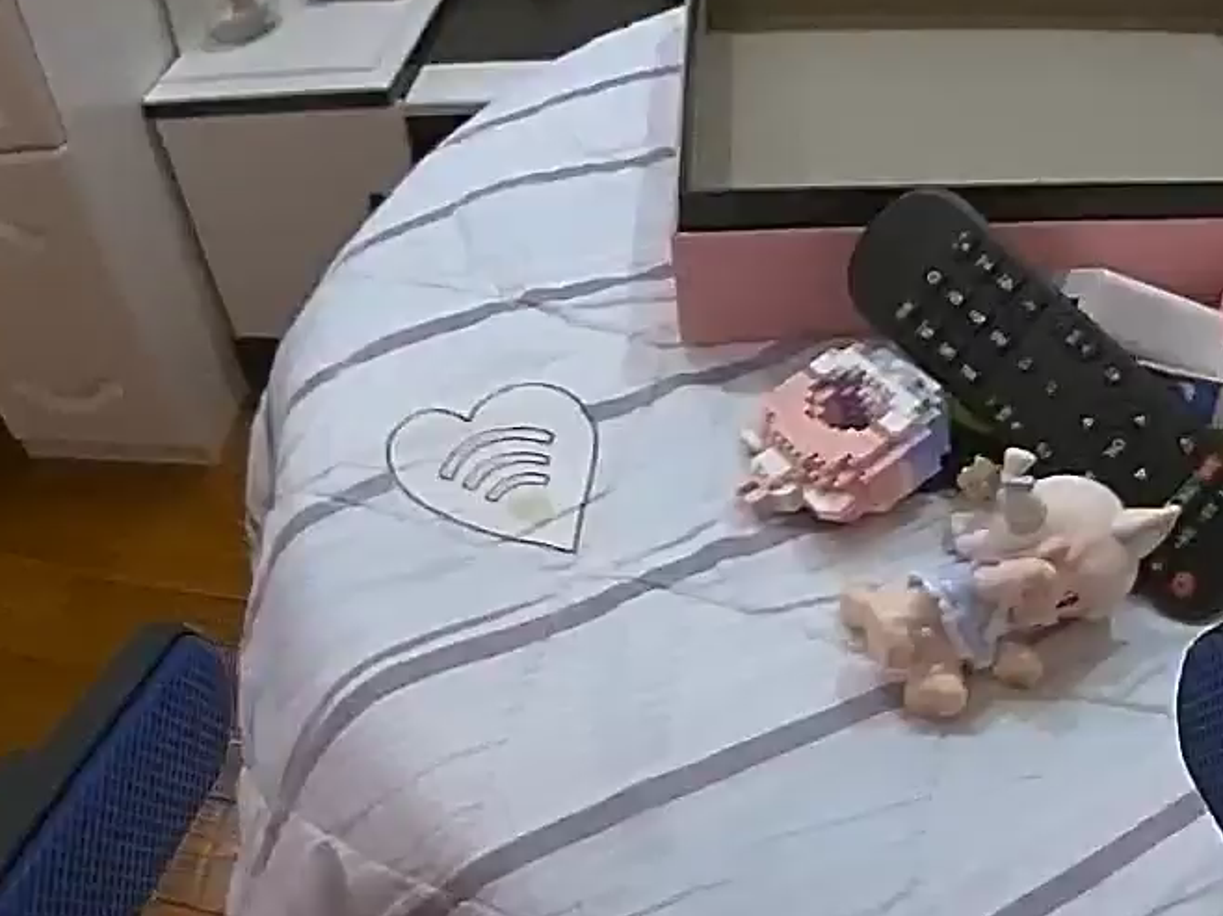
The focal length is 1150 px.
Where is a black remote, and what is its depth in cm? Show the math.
Location: (932, 279)
Endpoints: (1022, 442), (1118, 345)
Size in the image = √((1118 - 1022)² + (442 - 345)²) = 136 px
Actual size ≈ 3.9 cm
Depth = focal length × actual size / size in the image = 1150 × 3.9 / 136 = 33.0 cm
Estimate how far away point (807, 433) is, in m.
0.32
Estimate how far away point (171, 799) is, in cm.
9.3
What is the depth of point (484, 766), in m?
0.27
